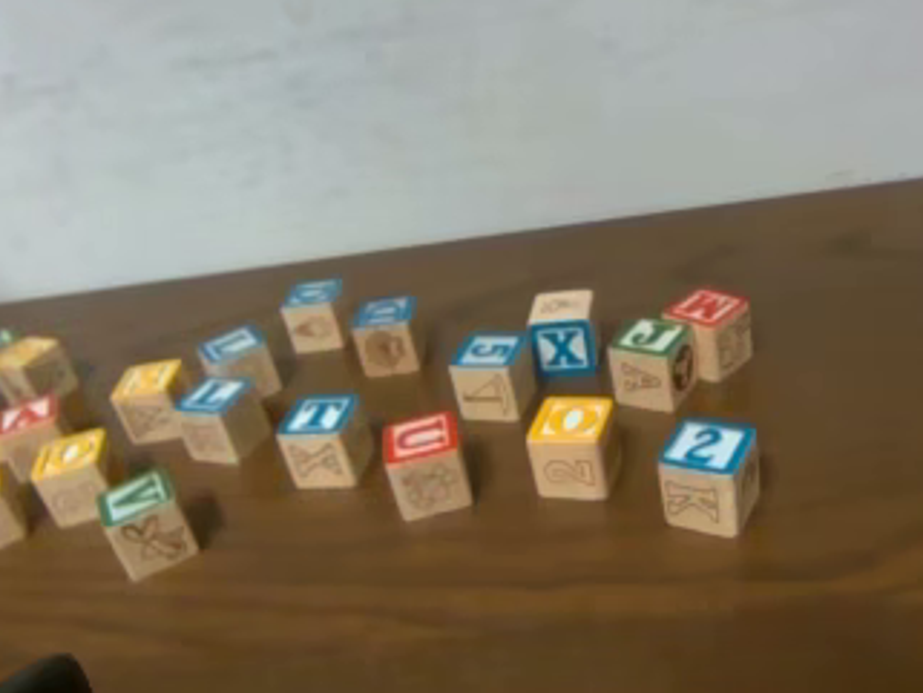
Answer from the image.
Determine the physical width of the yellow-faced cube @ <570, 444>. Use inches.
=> 1.5
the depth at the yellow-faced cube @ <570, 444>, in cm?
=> 36.7
